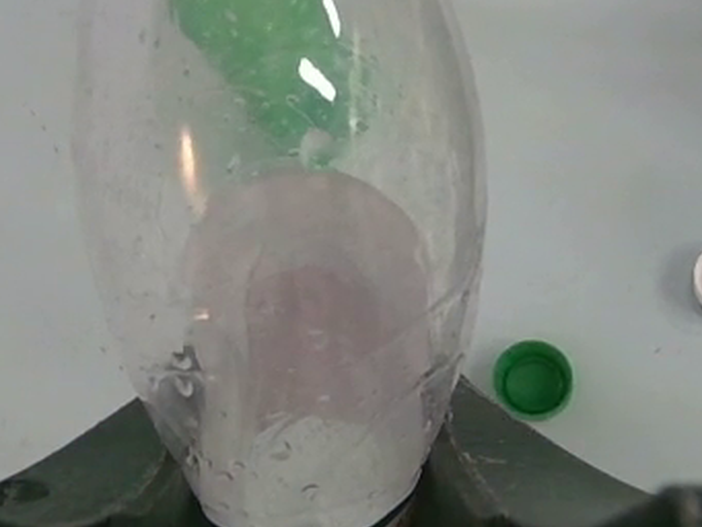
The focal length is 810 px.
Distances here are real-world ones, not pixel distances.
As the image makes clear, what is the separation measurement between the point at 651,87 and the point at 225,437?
32.1 centimetres

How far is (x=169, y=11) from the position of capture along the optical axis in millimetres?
73

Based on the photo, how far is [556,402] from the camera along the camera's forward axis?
31.5 cm

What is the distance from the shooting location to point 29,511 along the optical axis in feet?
0.225

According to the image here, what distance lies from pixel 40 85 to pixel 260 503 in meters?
0.438

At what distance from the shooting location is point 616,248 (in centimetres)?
33.3

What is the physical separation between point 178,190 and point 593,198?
0.293 m

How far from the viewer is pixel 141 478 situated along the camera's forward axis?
0.266ft

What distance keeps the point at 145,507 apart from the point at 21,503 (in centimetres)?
1.1

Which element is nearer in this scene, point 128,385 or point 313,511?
point 313,511

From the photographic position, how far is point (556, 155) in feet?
1.167

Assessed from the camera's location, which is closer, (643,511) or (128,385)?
(643,511)

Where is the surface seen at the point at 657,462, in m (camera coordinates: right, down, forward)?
(0.112, 0.073, 0.299)

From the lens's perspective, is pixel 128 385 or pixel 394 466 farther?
pixel 128 385

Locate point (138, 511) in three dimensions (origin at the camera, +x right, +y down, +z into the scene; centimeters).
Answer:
(-1.9, 2.2, 7.2)

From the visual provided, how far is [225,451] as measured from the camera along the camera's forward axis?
0.280 feet

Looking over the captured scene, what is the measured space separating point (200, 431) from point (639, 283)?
27.4 cm

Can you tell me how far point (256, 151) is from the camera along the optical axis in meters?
0.076

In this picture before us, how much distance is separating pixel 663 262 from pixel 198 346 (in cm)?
28.2

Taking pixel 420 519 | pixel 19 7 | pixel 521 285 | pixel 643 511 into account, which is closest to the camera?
pixel 643 511

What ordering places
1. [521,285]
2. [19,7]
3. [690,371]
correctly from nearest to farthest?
[690,371]
[521,285]
[19,7]

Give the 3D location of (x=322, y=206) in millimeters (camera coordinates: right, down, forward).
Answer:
(-3, -5, 77)

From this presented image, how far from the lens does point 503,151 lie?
1.193 ft
